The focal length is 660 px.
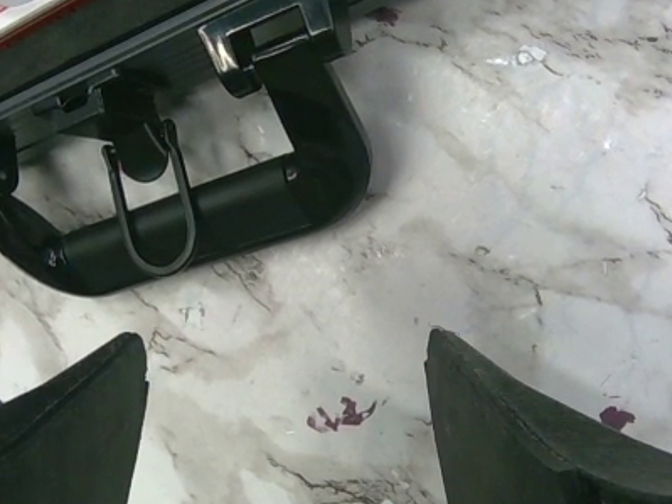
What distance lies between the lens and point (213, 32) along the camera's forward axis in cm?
16.9

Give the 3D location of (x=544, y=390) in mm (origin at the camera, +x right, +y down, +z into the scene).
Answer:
(61, 41, 195)

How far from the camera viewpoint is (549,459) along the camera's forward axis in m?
0.077

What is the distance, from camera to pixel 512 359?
0.197 meters

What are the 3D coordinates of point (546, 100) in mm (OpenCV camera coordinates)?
(60, -43, 190)

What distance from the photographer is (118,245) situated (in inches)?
8.47

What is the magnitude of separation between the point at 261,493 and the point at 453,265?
0.347 feet

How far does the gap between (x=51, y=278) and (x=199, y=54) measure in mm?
98

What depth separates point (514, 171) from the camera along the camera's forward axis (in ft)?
0.636

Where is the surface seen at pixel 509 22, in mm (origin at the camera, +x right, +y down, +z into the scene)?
(50, -66, 192)

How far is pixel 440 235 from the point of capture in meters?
0.203

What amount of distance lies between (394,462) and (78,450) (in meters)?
0.130

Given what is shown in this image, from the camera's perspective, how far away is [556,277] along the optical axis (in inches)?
7.55

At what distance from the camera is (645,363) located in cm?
18.5

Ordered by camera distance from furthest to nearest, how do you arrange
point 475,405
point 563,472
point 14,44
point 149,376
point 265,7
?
1. point 149,376
2. point 14,44
3. point 265,7
4. point 475,405
5. point 563,472

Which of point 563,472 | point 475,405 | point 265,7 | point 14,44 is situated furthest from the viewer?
point 14,44

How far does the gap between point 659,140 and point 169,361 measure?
0.574ft

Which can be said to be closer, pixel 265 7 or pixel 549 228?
pixel 265 7

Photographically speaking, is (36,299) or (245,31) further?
(36,299)

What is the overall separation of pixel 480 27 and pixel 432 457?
13.1cm

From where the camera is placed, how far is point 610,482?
0.064m

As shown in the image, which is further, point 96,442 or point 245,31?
point 245,31

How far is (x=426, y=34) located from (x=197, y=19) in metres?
0.071
